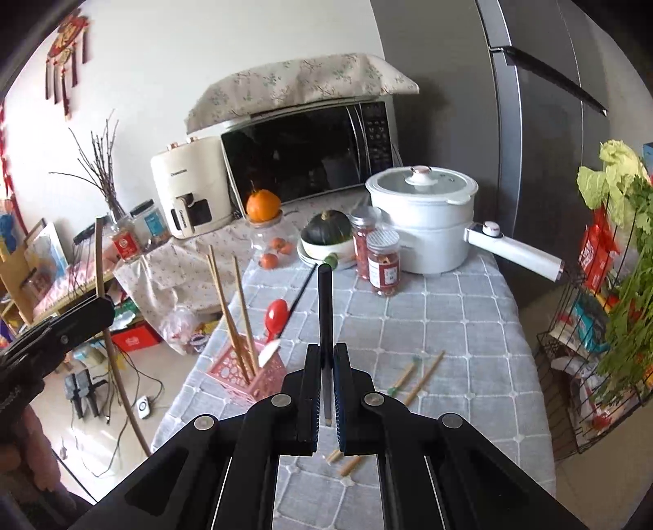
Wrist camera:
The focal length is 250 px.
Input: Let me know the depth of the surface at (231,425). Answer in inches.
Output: About 2.7 inches.
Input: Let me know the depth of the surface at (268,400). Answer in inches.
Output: About 3.1 inches.
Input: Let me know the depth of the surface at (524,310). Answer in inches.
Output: About 27.0 inches.
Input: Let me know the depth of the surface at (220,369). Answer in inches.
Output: About 11.8 inches.
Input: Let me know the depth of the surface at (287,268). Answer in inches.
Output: About 24.3 inches.
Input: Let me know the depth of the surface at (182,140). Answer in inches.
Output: About 27.9 inches.
